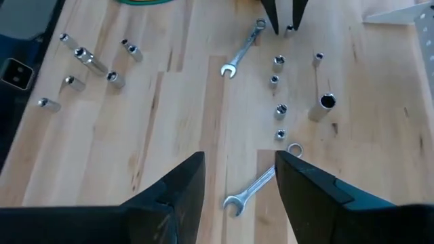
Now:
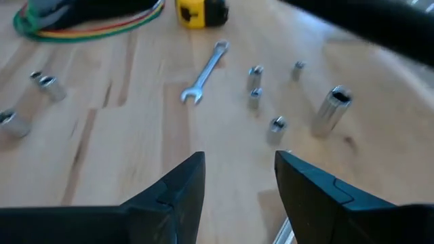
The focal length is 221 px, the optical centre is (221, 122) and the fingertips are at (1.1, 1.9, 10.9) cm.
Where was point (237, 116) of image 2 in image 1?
[259, 92]
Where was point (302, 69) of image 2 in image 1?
[321, 59]
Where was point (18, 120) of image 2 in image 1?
[118, 77]
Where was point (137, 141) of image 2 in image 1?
[189, 101]
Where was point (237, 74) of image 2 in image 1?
[267, 54]
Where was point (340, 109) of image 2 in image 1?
[326, 110]
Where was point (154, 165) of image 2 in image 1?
[198, 120]
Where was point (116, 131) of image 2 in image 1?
[175, 92]
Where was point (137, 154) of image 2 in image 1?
[188, 111]
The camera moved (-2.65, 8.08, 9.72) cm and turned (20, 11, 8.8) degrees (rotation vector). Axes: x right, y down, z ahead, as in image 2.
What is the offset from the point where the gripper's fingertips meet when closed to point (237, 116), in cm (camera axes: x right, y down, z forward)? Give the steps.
Same point in image 1: (259, 92)
Lens distortion: small
Corrected for the turn = (259, 92) rotated by (-20, -11, -8.8) degrees = (217, 168)
Shift in y = 168 − 116 = 52 px
Pixels from centre = 168 − 122 = 46 px
Depth = (focal length × move down − pixels from centre × move ahead) ÷ shift = (221 × 8.08 − 46 × 9.72) ÷ 52 = (1785.68 − 447.12) ÷ 52 = 1338.56 ÷ 52 = 25.7 cm
Right of the camera = (x − centre x) × depth ÷ focal length = (237 − 221) × 25.7 ÷ 221 = 1.9 cm
Down from the camera = (y − centre y) × depth ÷ focal length = (116 − 122) × 25.7 ÷ 221 = -0.7 cm
Offset = (right, down, depth) − fingertips = (1.9, -0.7, 25.7) − (1.1, 1.9, 10.9) = (0.8, -2.6, 14.8) cm
If I closed now, would that point be between the fingertips? no
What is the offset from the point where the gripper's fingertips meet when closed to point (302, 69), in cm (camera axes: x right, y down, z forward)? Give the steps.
Same point in image 1: (321, 59)
Lens distortion: small
Corrected for the turn = (321, 59) rotated by (-20, -11, -8.8) degrees = (266, 129)
Shift in y = 129 − 69 = 60 px
Pixels from centre = 129 − 122 = 7 px
Depth = (focal length × move down − pixels from centre × move ahead) ÷ shift = (221 × 8.08 − 7 × 9.72) ÷ 60 = (1785.68 − 68.04) ÷ 60 = 1717.64 ÷ 60 = 28.6 cm
Right of the camera = (x − centre x) × depth ÷ focal length = (302 − 221) × 28.6 ÷ 221 = 10.5 cm
Down from the camera = (y − centre y) × depth ÷ focal length = (69 − 122) × 28.6 ÷ 221 = -6.9 cm
Offset = (right, down, depth) − fingertips = (10.5, -6.9, 28.6) − (1.1, 1.9, 10.9) = (9.4, -8.8, 17.7) cm
If I closed now, would that point be between the fingertips? no
